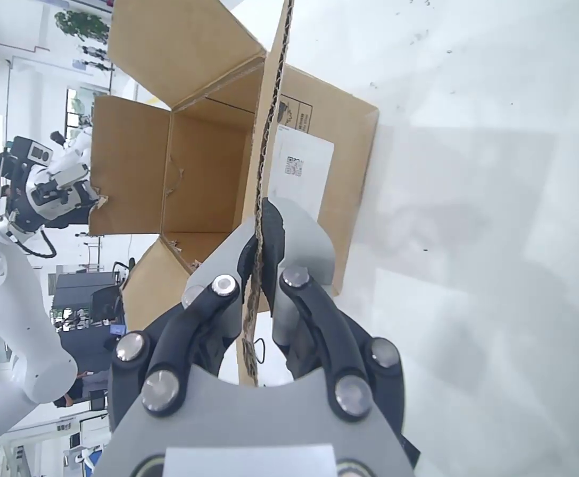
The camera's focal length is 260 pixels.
Question: In three-dimensional space, how far apart are pixel column 495, row 179 and pixel column 365, row 53, in cm?
Answer: 21.7 cm

Question: I'd like to know how much farther pixel column 369, row 138 is than pixel column 460, row 74 from where the camera is. I need it in cm.
Answer: 6.8 cm

Question: Is pixel column 408, row 0 further back in the scene than pixel column 82, row 10? Answer yes or no.
Answer: no

Question: Say the depth of pixel column 495, row 179. I need it in cm.
Answer: 21.6 cm

Question: How far is pixel column 365, row 53 from me, looking through this camera, in cm?
Answer: 30.5 cm

Question: Estimate the camera's range to pixel column 14, row 58. I need it in cm.
Answer: 378.2 cm

Question: Give me the direct distance from pixel column 14, row 58 to pixel column 408, row 0. I need it in cm.
Answer: 725.8 cm

